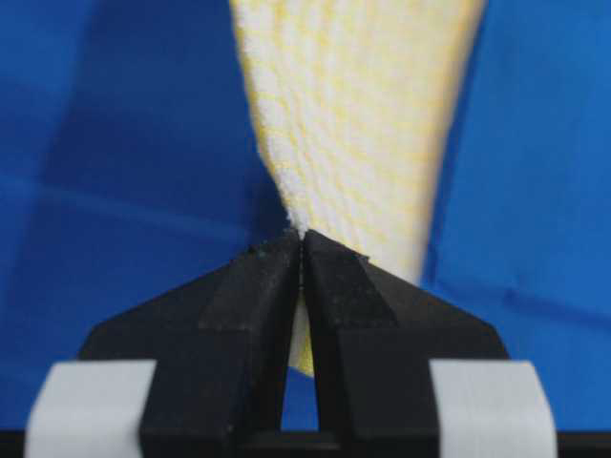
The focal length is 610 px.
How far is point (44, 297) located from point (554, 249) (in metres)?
0.240

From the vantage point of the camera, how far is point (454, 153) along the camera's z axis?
0.970 ft

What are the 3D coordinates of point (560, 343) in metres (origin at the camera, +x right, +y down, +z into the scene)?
(0.129, 0.057, 0.292)

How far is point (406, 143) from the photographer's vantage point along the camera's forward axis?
0.285m

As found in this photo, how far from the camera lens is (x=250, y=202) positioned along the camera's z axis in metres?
0.279

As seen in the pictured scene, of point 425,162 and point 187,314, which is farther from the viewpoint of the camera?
point 425,162

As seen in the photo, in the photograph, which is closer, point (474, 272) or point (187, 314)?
point (187, 314)

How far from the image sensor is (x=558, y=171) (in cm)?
30.3

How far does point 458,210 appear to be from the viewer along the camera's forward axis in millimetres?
294

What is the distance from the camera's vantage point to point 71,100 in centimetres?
27.5

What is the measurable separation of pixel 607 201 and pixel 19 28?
295 mm

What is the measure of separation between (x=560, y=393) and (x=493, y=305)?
0.053 metres

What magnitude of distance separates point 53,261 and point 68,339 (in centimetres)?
3.4

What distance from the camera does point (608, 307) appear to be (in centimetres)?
29.8

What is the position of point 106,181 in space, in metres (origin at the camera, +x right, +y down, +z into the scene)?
(-0.084, -0.019, 0.272)

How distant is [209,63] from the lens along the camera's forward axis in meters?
0.286

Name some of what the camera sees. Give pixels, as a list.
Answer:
- fabric (359, 124)
